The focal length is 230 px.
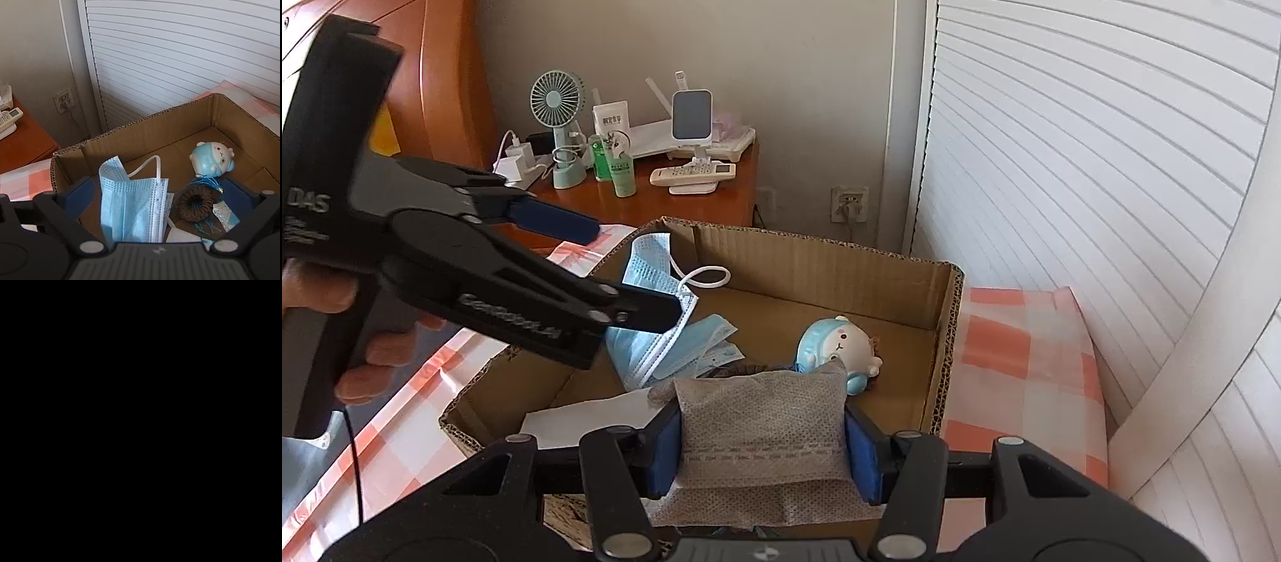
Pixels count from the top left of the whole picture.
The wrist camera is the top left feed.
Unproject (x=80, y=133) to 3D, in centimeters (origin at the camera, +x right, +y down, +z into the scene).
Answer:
(-28.2, -2.9, 106.3)

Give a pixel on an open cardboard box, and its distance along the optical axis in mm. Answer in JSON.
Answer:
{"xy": [150, 119], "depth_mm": 296}

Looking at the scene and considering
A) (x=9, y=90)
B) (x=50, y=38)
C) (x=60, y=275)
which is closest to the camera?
(x=60, y=275)

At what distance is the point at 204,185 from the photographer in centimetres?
26.2

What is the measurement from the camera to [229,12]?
0.379 m

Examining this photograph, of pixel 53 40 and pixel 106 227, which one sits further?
pixel 53 40

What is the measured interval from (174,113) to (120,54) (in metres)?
0.479

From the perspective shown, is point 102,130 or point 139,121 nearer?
point 139,121

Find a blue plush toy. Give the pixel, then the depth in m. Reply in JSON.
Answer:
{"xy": [212, 159], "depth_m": 0.257}

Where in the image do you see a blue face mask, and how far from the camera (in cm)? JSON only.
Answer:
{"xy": [131, 205], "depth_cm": 21.4}

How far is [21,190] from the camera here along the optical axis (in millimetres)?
310

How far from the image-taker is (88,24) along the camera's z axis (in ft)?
2.415

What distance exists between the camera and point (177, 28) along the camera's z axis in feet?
1.618

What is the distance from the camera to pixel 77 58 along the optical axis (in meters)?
0.845

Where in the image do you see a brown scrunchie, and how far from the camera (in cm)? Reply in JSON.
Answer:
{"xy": [195, 203], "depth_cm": 24.4}

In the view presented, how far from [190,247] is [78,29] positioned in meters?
0.880

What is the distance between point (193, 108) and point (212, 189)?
0.394ft

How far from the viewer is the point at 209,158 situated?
0.258 m

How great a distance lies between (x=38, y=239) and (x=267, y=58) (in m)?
0.460

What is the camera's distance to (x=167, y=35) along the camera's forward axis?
527 mm

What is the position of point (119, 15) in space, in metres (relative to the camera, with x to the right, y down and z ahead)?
(-0.066, -0.365, 0.603)
